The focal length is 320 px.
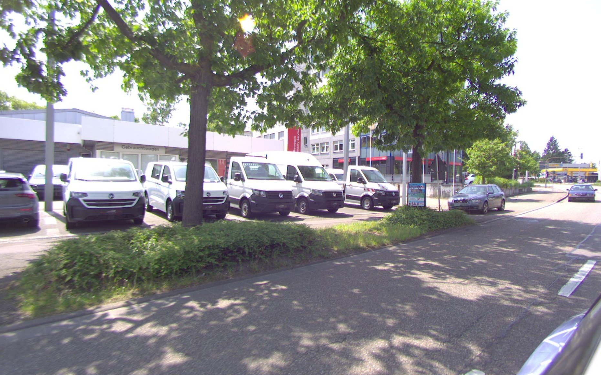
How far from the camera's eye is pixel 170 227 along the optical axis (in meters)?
6.90

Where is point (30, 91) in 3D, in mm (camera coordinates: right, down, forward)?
(-5625, -1930, 6591)

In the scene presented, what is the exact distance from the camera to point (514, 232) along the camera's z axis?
32.9ft

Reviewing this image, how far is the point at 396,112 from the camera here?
11.3 metres

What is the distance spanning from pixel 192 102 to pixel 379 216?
32.0 ft

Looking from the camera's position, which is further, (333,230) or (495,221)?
(495,221)

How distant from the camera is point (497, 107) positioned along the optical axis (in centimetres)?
1477

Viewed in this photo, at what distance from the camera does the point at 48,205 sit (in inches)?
472

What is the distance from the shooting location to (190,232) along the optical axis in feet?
19.4

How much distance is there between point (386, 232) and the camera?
9.38 m

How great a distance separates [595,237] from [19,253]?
14.0m

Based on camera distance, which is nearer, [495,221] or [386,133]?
[386,133]

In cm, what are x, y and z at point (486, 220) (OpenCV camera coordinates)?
(749, 126, 1309)

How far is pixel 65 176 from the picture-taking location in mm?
9002

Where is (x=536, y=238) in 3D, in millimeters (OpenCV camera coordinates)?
(6493, 1348, 8981)

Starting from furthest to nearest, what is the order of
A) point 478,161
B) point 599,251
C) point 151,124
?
point 478,161 → point 151,124 → point 599,251

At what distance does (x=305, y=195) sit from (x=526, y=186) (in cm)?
3751

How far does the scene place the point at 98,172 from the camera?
10313mm

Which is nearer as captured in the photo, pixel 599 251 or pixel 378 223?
pixel 599 251

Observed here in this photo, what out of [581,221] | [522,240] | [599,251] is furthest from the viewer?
[581,221]

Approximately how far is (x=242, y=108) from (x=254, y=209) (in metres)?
4.71

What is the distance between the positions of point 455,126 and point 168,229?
1369cm

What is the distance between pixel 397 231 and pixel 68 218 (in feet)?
29.9
